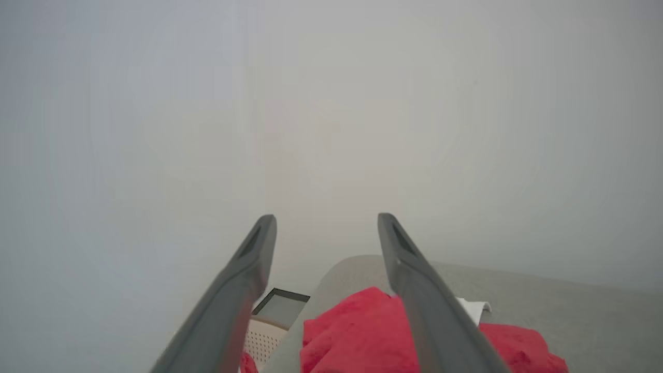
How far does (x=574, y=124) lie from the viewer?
1.531ft

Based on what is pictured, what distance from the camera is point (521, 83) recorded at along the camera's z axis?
18.92 inches

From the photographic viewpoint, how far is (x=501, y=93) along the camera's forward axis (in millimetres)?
497

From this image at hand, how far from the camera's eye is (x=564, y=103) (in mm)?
464

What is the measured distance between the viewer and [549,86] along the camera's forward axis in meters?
0.47

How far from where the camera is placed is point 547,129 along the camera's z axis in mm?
486

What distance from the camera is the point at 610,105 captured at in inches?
17.22

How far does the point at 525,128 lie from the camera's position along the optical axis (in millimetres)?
499
